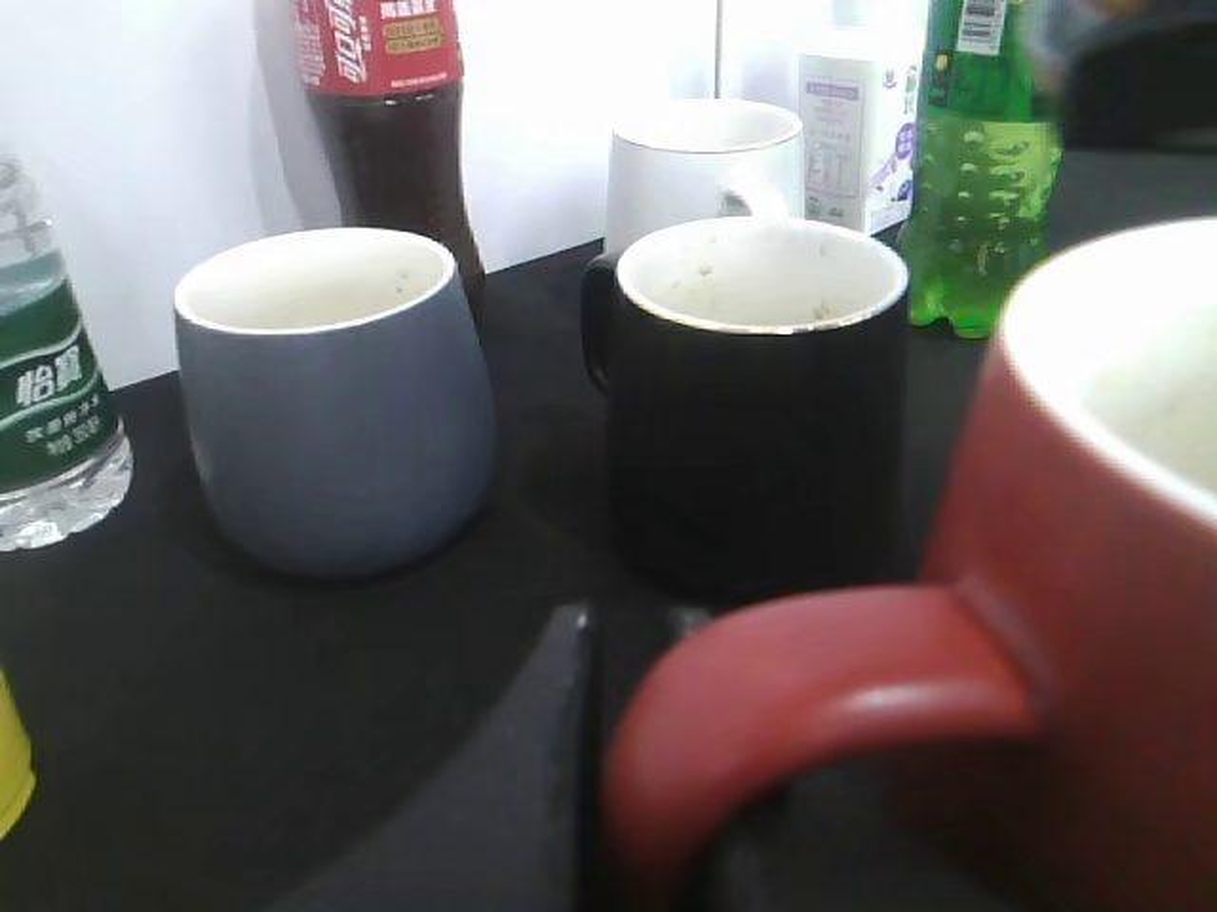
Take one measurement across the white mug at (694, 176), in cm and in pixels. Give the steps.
True size ≈ 8.0 cm
Edges: (609, 176), (803, 176)
Apparent size = 803 − 609 = 194 px
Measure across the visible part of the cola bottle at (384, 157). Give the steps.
True size ≈ 5.1 cm
Edges: (328, 163), (460, 151)
Apparent size = √((460 − 328)² + (163 − 151)²) = 133 px
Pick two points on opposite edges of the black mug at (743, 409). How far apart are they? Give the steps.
True size ≈ 8.0 cm
Edges: (609, 409), (902, 409)
Apparent size = 902 − 609 = 293 px
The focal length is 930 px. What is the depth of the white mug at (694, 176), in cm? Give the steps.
Distance = focal length × true size ÷ apparent size = 930 × 8.0 ÷ 194 = 38.4 cm
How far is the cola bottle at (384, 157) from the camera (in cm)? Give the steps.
Distance = focal length × true size ÷ apparent size = 930 × 5.1 ÷ 133 = 35.7 cm
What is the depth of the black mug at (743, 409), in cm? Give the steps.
Distance = focal length × true size ÷ apparent size = 930 × 8.0 ÷ 293 = 25.4 cm
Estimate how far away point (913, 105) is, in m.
0.491
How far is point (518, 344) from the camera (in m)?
0.403
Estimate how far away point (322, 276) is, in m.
0.299
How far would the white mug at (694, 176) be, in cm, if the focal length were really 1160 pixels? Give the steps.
Distance = focal length × true size ÷ apparent size = 1160 × 8.0 ÷ 194 = 47.8 cm
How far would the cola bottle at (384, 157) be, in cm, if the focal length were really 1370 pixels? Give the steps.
Distance = focal length × true size ÷ apparent size = 1370 × 5.1 ÷ 133 = 52.5 cm
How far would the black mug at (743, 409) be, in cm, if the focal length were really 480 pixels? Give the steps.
Distance = focal length × true size ÷ apparent size = 480 × 8.0 ÷ 293 = 13.1 cm
